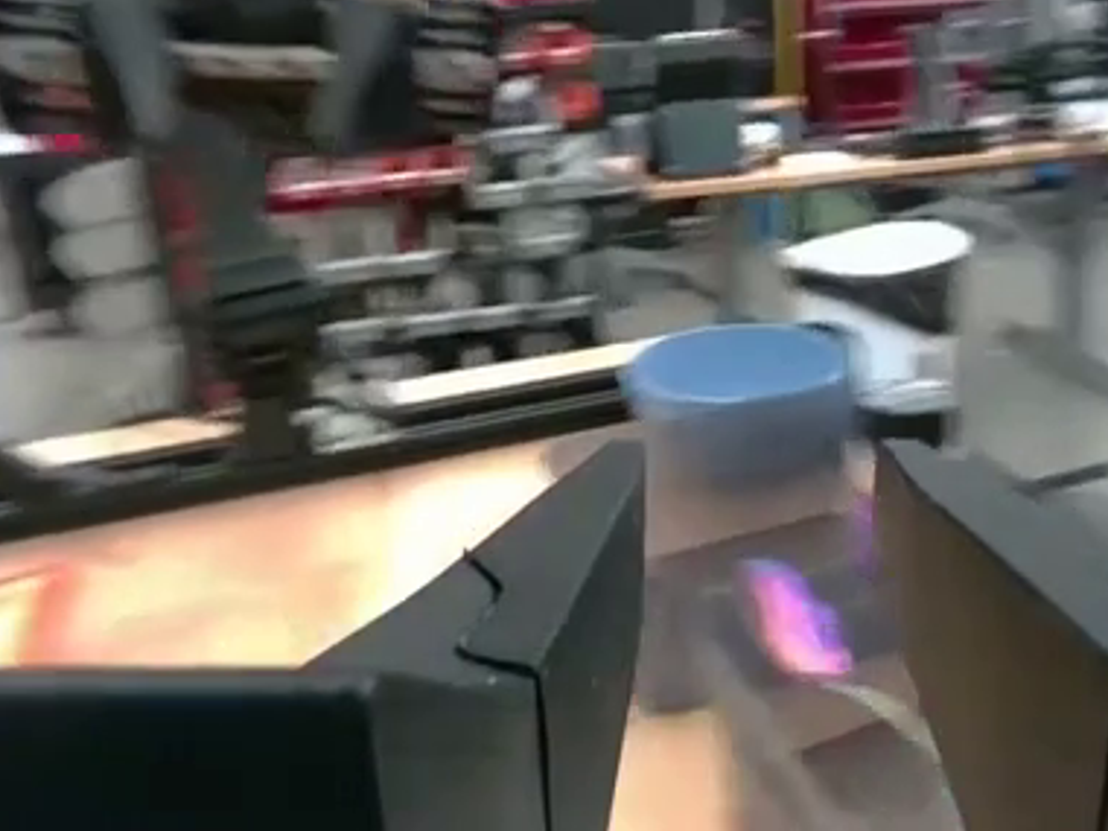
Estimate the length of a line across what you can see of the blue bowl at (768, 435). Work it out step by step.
True span ~ 13.1 cm
Edges: (641, 425), (850, 387)
Span in the image = sqrt((850 - 641)**2 + (425 - 387)**2) = 212 px
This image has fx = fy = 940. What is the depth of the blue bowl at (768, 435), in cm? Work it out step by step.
Depth = focal length * true span / span in the image = 940 * 13.1 / 212 = 58.1 cm
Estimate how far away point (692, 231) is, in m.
4.978
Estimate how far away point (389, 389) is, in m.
0.761
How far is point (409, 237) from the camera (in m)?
2.254
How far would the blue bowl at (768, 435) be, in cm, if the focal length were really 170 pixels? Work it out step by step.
Depth = focal length * true span / span in the image = 170 * 13.1 / 212 = 10.5 cm
